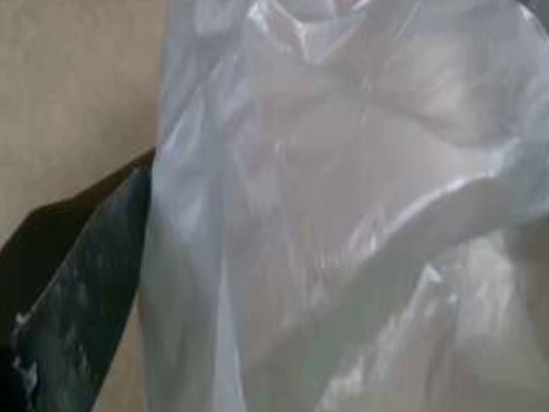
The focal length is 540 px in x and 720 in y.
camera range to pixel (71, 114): 41 centimetres
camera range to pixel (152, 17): 43 centimetres
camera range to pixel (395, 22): 11 centimetres
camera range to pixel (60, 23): 42 centimetres
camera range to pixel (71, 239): 10 centimetres
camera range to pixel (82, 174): 40 centimetres
